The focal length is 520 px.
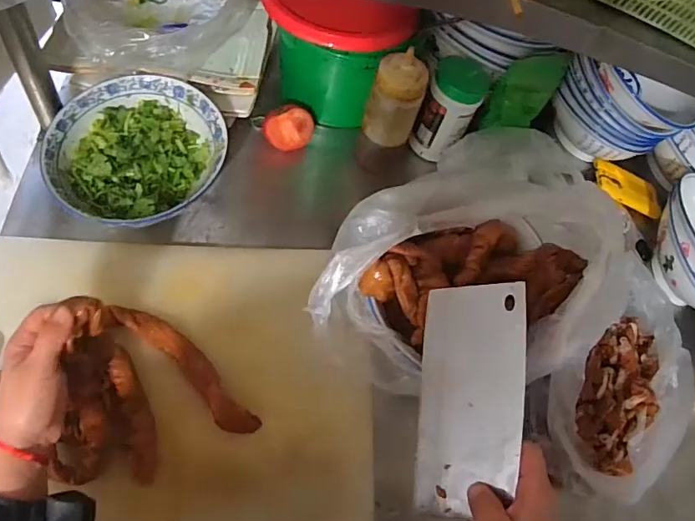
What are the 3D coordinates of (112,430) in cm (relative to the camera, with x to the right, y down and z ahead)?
(-21.2, 16.3, 42.6)

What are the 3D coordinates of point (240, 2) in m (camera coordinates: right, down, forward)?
(-0.124, -0.331, 0.591)

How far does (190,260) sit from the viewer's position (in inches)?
21.26

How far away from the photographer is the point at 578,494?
0.498m

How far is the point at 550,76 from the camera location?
2.008 ft

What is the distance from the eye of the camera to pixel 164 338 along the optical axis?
48.2 centimetres

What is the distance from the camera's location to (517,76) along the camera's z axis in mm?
574

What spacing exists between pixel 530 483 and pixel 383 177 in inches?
17.37

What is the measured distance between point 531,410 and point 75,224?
574 millimetres

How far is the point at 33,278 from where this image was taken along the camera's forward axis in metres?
0.481

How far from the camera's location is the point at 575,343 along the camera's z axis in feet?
1.307

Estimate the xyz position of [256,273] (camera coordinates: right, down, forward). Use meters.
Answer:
(-0.097, 0.014, 0.546)

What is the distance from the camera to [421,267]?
47.1 cm

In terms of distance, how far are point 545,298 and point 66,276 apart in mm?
486

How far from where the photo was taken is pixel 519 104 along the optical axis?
615 millimetres

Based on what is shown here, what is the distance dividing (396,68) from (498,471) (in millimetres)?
396
